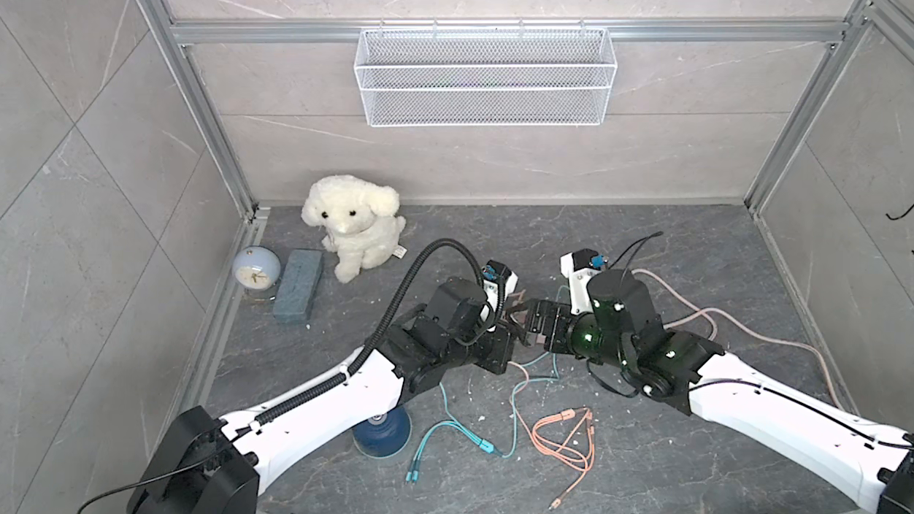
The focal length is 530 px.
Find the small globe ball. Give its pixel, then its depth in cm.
(256, 268), 102.2 cm
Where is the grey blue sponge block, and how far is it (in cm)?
(301, 274), 106.7 cm
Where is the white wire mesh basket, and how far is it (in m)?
(412, 85), 0.956 m
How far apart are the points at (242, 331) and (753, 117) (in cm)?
111.0
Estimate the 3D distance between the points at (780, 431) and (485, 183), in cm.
83.9
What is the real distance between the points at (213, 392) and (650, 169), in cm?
100.3
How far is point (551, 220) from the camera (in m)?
1.200
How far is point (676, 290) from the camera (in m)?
1.079
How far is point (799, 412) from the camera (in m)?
0.492
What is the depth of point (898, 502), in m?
0.406
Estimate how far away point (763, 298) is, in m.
1.075
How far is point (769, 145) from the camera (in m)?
1.152
